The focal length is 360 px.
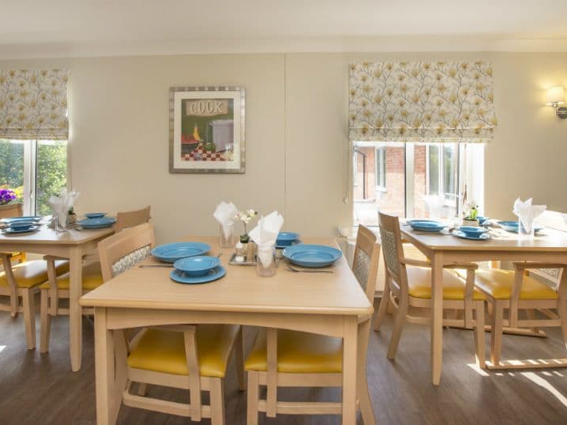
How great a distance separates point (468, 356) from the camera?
2331 mm

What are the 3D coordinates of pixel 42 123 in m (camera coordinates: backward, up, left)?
(-3.35, 0.84, 2.28)

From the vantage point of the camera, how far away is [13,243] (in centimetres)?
217

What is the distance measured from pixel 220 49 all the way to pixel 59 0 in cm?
127

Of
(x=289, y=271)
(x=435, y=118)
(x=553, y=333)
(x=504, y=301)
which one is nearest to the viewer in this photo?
(x=289, y=271)

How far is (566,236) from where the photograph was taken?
227cm

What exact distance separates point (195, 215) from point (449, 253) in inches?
88.6

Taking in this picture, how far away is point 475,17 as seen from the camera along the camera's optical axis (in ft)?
9.28

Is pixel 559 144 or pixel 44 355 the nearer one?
pixel 44 355

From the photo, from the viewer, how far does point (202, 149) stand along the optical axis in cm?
332

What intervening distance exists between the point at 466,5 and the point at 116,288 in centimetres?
294

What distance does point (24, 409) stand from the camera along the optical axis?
177 centimetres

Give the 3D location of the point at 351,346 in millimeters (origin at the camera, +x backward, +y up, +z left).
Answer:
(-1240, -463, -234)

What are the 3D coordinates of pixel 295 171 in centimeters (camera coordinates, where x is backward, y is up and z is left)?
(-335, 38, -11)

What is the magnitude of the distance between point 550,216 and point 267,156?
2.23 metres

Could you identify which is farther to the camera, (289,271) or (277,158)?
(277,158)

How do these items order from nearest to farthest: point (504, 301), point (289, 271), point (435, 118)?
point (289, 271) < point (504, 301) < point (435, 118)

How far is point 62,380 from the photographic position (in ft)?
6.62

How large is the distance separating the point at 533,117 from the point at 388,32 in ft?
5.03

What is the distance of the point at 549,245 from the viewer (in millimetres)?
2017

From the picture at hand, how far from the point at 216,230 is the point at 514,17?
9.91ft

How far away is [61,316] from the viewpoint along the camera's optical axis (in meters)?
2.97
